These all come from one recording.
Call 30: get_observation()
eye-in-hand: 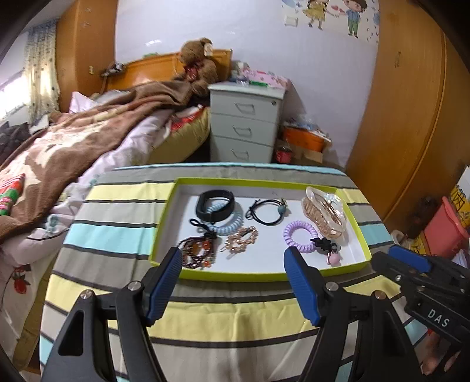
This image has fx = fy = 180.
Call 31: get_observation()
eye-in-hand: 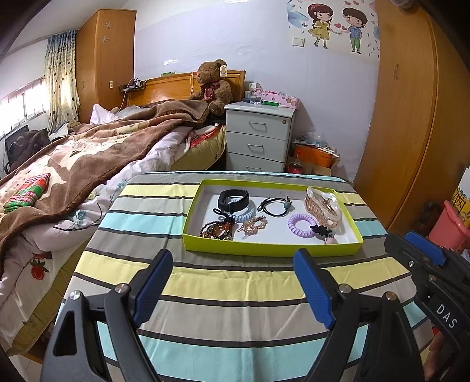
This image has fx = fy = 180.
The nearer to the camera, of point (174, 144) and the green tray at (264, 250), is the green tray at (264, 250).
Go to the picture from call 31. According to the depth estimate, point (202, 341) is fifteen centimetres from the camera.
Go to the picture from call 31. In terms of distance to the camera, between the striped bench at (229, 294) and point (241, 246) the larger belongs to point (241, 246).
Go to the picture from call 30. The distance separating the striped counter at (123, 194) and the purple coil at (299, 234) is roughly thirty centimetres.
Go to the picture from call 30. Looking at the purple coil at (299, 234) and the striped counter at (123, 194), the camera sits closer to the purple coil.
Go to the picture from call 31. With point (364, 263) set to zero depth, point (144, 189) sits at fifteen centimetres.
